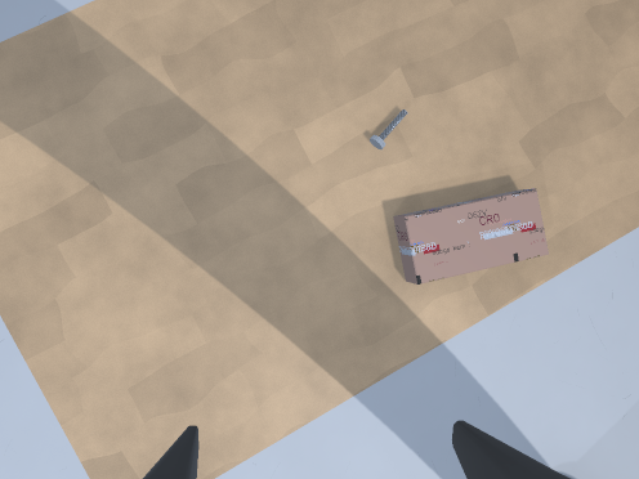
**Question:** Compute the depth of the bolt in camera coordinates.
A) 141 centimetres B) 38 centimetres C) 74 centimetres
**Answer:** B

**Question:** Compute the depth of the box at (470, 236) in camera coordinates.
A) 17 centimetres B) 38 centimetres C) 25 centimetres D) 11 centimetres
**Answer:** B

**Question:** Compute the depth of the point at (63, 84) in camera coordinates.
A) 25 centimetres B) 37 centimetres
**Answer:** B

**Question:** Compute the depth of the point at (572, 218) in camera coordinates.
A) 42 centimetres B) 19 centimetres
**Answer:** A

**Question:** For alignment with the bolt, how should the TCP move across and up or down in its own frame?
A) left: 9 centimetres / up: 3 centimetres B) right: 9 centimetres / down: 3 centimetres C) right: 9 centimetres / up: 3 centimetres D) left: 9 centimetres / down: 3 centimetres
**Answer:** C

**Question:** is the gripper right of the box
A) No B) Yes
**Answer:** A

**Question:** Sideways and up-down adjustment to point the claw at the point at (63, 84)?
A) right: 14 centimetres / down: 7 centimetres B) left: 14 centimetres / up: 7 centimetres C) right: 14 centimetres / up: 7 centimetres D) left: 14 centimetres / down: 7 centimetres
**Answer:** B

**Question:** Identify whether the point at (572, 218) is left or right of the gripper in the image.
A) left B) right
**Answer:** B

